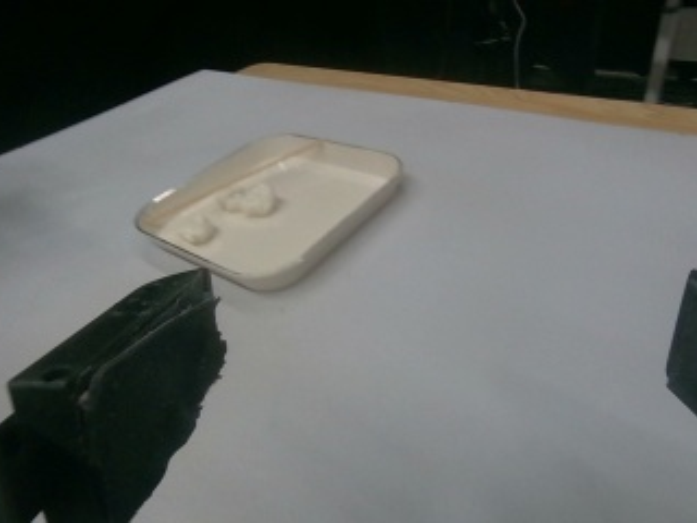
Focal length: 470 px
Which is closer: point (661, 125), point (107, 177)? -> Point (661, 125), I think.
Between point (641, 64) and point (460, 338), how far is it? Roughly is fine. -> It's about 70 inches.
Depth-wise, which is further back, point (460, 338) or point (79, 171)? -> I think point (79, 171).
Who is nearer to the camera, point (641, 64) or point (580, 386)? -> Point (580, 386) is closer to the camera.
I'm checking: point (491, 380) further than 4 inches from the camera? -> Yes
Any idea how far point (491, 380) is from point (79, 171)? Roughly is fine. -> About 17 inches.
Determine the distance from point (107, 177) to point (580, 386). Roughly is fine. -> My estimate is 17 inches.
